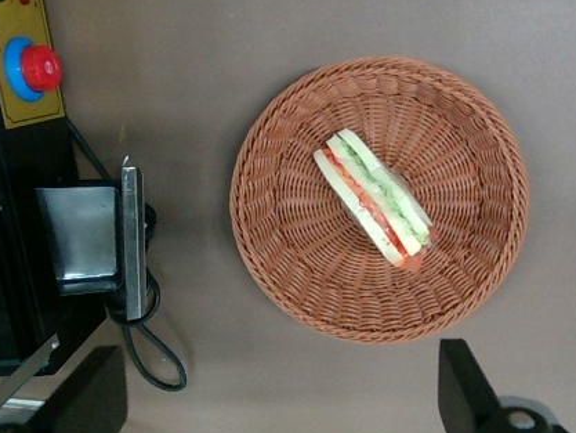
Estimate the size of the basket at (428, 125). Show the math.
Physical size ≈ 29.2 cm
Opposite edges: (231, 199), (528, 199)
Apparent size = 528 − 231 = 297 px
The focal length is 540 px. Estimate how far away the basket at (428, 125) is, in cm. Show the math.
Depth = focal length × physical size ÷ apparent size = 540 × 29.2 ÷ 297 = 53.1 cm
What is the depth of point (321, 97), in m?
0.527
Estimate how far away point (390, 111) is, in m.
0.548
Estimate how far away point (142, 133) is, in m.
0.570
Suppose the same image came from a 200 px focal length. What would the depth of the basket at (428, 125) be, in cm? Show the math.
Depth = focal length × physical size ÷ apparent size = 200 × 29.2 ÷ 297 = 19.7 cm
